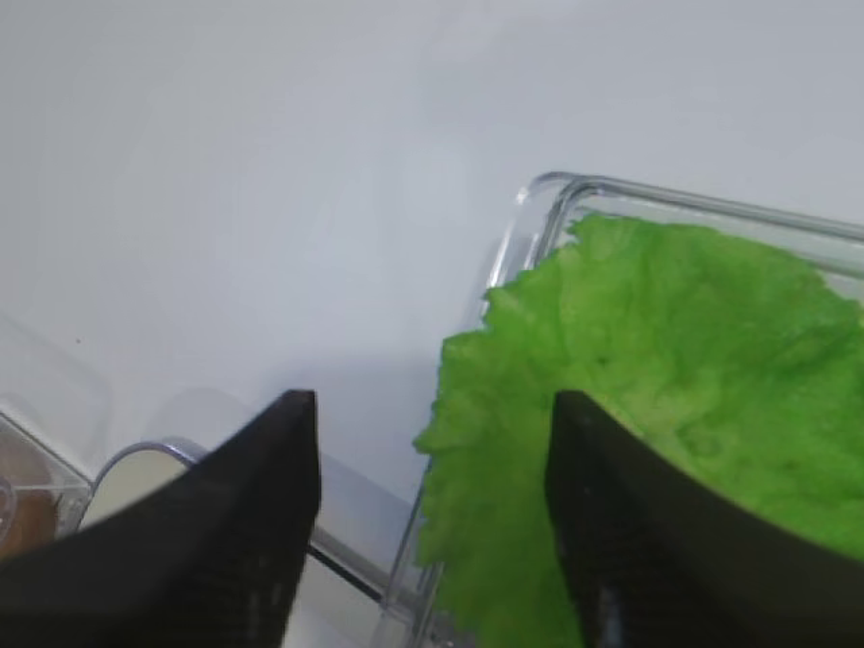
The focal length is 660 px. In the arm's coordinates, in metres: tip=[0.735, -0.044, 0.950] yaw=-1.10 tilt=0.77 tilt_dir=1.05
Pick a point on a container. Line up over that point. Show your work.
Container: at (586, 195)
Going straight down, the gripper lands at: (493, 443)
Gap right in the picture ≈ 0.022 m
Gap up in the picture ≈ 0.058 m
Picture right, in the arm's axes = (cos(yaw), sin(yaw)) = (cos(-1.10), sin(-1.10)) = (0.454, -0.891)
Picture up, in the arm's axes = (-sin(yaw), cos(yaw)) = (0.891, 0.454)
Move = gap right · picture right + gap up · picture up = 0.022 · (0.454, -0.891) + 0.058 · (0.891, 0.454) = (0.062, 0.007) m
Goal = tip + move = (0.735, -0.044) + (0.062, 0.007) = (0.797, -0.037) m
Distance to move = √(0.062² + 0.007²) = 0.062 m
Lined up to begin with (within 0.02 m)? 0.062 ≥ 0.02, so no
